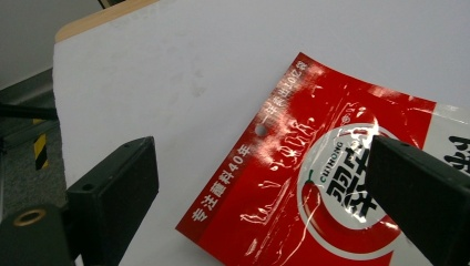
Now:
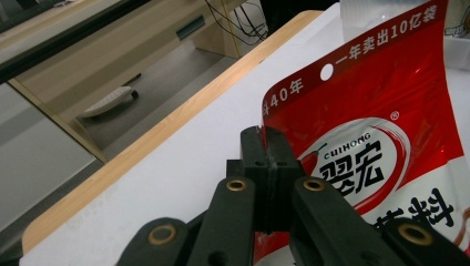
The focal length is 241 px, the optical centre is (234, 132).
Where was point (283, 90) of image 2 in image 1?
moved
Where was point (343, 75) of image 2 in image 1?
moved
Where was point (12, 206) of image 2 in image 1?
[33, 60]
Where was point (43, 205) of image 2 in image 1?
hidden
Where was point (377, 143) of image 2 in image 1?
moved
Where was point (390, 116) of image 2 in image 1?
moved
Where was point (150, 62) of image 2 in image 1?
out of view
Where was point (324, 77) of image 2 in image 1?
moved
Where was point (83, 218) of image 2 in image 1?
[131, 21]
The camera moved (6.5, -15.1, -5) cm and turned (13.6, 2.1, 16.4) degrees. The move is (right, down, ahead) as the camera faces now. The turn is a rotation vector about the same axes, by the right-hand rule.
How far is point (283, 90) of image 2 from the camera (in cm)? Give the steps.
In image 1: it moved, so can't triangulate
Estimated depth: about 10.1 cm
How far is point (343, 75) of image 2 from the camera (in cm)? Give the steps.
In image 1: it moved, so can't triangulate
Estimated depth: about 10.8 cm
